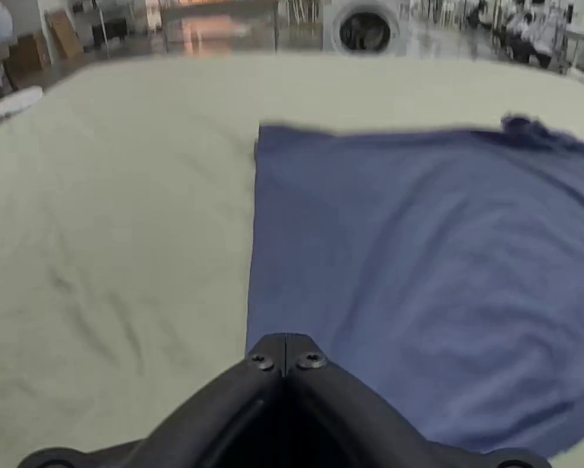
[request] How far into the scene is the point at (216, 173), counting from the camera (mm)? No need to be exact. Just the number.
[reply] 412
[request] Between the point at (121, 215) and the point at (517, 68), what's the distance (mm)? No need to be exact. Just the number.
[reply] 1373
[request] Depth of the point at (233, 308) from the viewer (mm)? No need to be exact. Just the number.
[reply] 272
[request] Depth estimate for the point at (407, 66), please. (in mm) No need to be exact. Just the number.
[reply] 855
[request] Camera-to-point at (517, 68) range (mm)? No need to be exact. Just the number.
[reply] 983
